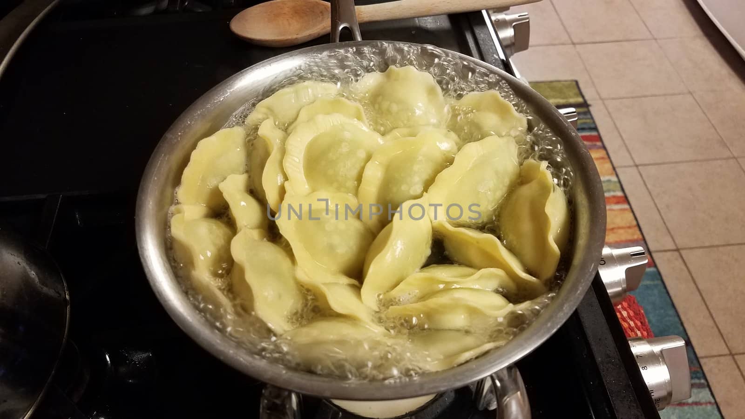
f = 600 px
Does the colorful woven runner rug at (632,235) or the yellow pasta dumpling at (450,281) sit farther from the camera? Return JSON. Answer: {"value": "colorful woven runner rug"}
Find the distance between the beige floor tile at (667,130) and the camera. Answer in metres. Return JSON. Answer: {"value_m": 0.953}
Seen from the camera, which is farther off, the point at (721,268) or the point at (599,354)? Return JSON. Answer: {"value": "point at (721,268)"}
